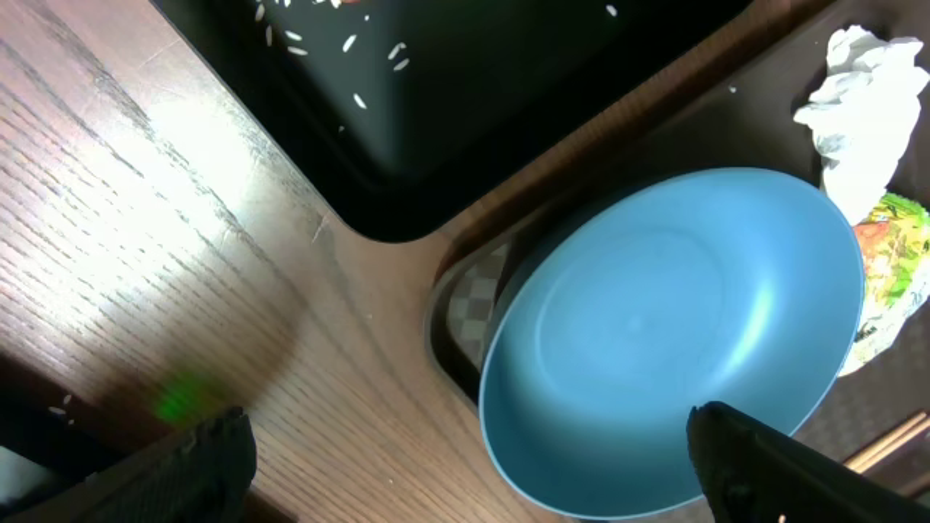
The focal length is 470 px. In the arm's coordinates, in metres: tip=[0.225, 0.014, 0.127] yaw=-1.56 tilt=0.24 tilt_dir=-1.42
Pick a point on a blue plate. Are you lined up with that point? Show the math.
Blue plate: at (686, 307)
Going straight down, the gripper lands at: (407, 247)
Gap right in the image ≈ 0.160 m
Gap up in the image ≈ -0.063 m
Image right, in the arm's axes = (cos(yaw), sin(yaw)) = (cos(-1.56), sin(-1.56)) = (0.011, -1.000)
Image up, in the arm's axes = (-sin(yaw), cos(yaw)) = (1.000, 0.011)
Move = gap right × image right + gap up × image up = 0.160 × (0.011, -1.000) + (-0.063) × (1.000, 0.011) = (-0.061, -0.161) m
Target = tip + move = (0.225, 0.014) + (-0.061, -0.161) = (0.164, -0.147) m
Length of the move = √((-0.061)² + (-0.161)²) = 0.172 m
Lined up (within 0.02 m)? 0.172 ≥ 0.02, so no
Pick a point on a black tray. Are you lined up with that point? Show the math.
Black tray: at (520, 66)
Going straight down, the gripper lands at: (407, 247)
Gap right in the image ≈ 0.055 m
Gap up in the image ≈ 0.064 m
Image right, in the arm's axes = (cos(yaw), sin(yaw)) = (cos(-1.56), sin(-1.56)) = (0.011, -1.000)
Image up, in the arm's axes = (-sin(yaw), cos(yaw)) = (1.000, 0.011)
Move = gap right × image right + gap up × image up = 0.055 × (0.011, -1.000) + 0.064 × (1.000, 0.011) = (0.065, -0.054) m
Target = tip + move = (0.225, 0.014) + (0.065, -0.054) = (0.290, -0.040) m
Length of the move = √(0.065² + (-0.054)²) = 0.085 m
Lined up (within 0.02 m)? 0.085 ≥ 0.02, so no
